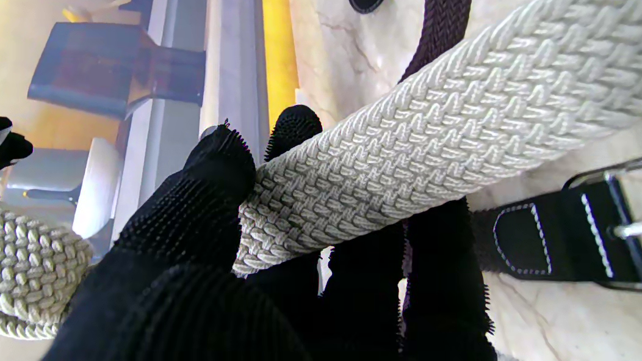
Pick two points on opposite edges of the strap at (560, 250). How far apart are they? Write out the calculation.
Real size ≈ 3.3 cm
Opposite edges: (547, 194), (568, 281)
Size in the image = √((568 - 547)² + (281 - 194)²) = 89 px
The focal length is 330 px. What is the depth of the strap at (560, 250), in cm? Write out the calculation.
Distance from the camera = focal length × real size / size in the image = 330 × 3.3 / 89 = 12.2 cm
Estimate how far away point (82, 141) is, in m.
0.471
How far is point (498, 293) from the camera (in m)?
0.168
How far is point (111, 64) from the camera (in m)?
0.542
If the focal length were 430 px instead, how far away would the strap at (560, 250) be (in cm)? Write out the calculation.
Distance from the camera = focal length × real size / size in the image = 430 × 3.3 / 89 = 15.9 cm
